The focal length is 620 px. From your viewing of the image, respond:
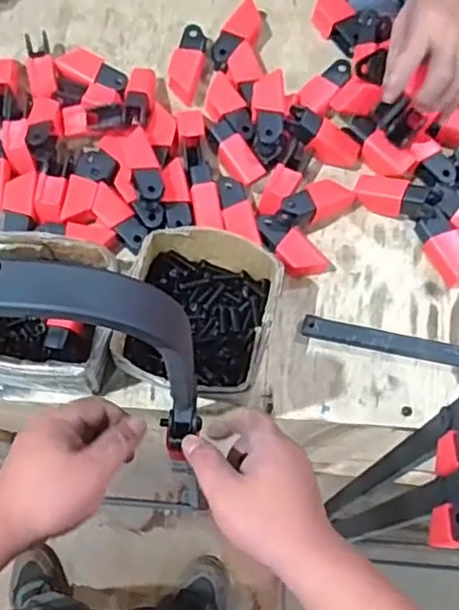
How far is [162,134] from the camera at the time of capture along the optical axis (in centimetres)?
71.2

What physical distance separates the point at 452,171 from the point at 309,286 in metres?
0.206

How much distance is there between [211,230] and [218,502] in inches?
11.52

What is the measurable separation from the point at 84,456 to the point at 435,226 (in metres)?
0.470

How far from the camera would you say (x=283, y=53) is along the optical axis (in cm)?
79.9

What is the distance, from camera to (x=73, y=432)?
17.21 inches

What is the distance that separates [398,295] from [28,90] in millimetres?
475

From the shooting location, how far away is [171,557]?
1.288 meters

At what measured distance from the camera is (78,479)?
404 millimetres

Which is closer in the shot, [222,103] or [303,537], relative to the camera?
[303,537]

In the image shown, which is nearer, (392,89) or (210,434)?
(210,434)

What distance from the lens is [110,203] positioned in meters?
0.686

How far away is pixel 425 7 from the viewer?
0.654 m

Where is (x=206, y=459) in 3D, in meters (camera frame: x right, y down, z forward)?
(-0.017, 0.117, 0.459)

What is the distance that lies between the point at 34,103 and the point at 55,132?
1.70 inches

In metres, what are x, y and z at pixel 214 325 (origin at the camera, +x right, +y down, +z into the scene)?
(-0.016, 0.022, 0.644)

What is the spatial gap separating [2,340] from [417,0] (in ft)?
1.760

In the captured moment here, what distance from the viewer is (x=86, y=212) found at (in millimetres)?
679

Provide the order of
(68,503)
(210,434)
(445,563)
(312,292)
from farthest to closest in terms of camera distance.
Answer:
(445,563) > (312,292) > (210,434) > (68,503)

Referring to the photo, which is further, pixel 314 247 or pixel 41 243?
pixel 314 247

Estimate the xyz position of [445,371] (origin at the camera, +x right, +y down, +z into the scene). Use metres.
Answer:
(0.226, 0.072, 0.667)

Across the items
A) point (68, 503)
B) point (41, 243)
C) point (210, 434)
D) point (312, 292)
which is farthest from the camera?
point (312, 292)

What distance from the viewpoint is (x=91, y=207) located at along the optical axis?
68.2 centimetres
